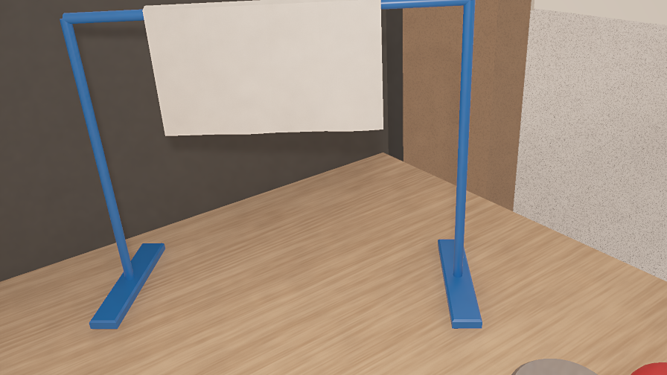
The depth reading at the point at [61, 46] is 68 cm.
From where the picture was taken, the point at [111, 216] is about 66 cm away.
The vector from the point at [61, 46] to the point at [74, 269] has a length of 27 cm.
